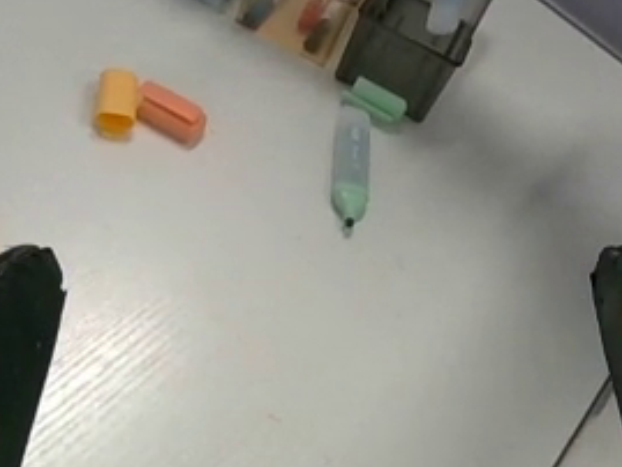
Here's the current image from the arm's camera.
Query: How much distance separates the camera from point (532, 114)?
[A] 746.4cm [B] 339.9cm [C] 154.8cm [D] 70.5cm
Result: D
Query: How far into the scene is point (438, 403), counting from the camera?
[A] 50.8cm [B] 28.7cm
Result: A
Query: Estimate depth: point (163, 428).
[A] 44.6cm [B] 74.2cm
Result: A
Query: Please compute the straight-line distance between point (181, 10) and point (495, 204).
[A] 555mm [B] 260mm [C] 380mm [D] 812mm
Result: B
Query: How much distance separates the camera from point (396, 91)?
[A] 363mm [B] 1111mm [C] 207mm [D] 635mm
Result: D
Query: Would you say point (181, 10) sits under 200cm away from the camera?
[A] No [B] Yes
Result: B
